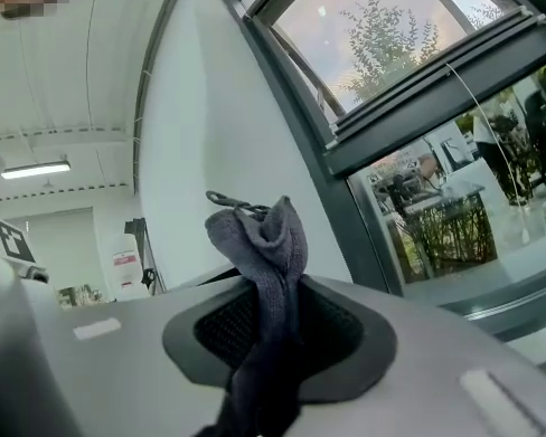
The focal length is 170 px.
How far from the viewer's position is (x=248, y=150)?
31.7 centimetres

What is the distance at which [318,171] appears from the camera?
399 millimetres

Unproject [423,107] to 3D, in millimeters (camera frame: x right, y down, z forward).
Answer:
(322, -225, 232)

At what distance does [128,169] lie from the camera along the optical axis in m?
2.452

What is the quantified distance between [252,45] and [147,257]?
3046 mm

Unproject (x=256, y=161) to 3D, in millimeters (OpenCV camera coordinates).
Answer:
(-33, -112, 320)

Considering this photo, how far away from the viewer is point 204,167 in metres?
0.346

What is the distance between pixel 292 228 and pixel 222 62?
0.502 m

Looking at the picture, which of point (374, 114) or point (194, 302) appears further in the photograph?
point (374, 114)

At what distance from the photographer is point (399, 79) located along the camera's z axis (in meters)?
0.242

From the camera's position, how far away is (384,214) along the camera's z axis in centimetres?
47.3

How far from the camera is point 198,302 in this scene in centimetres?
7.2

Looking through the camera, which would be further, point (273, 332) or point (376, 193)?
point (376, 193)

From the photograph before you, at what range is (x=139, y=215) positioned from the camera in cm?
320.0

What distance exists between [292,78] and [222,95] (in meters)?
0.271

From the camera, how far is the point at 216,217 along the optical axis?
0.340ft

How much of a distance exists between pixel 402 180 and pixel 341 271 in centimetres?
32.4

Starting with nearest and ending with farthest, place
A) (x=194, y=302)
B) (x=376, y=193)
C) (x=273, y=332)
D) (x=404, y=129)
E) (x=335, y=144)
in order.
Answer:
(x=194, y=302) → (x=273, y=332) → (x=404, y=129) → (x=335, y=144) → (x=376, y=193)

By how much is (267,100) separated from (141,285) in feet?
5.696

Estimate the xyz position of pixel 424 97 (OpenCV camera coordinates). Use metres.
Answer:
(0.325, -0.246, 0.221)

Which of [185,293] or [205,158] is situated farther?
[205,158]

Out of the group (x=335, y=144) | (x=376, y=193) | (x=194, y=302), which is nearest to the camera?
(x=194, y=302)

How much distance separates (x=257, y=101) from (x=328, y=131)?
0.206 meters
